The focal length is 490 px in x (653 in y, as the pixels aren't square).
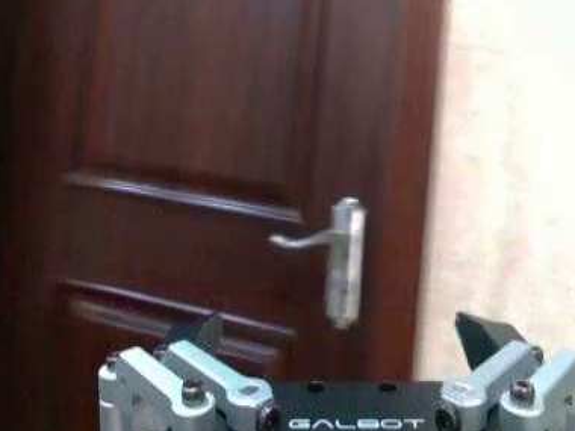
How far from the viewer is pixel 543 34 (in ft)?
1.93

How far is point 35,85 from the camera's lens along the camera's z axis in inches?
35.89

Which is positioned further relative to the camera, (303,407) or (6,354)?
(6,354)

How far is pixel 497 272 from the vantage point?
0.60 meters

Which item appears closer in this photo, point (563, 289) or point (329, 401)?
point (329, 401)

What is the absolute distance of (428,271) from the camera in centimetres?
62.9

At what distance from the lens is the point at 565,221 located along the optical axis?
1.906 ft

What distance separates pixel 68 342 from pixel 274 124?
0.47m

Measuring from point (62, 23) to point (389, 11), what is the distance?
1.925ft

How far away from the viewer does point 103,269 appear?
34.57 inches

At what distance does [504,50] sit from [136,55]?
23.48 inches

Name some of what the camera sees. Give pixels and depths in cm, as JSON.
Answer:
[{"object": "door", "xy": [205, 21], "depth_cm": 82.0}]

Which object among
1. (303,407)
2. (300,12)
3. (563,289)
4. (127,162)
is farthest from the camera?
(127,162)

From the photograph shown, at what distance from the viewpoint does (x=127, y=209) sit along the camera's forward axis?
0.86 metres

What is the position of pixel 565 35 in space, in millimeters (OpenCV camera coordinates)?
(347, -168, 580)

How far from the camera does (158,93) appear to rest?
2.776 feet

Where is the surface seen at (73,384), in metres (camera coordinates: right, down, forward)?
(-0.369, 0.218, 0.896)

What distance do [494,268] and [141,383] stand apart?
0.54 m
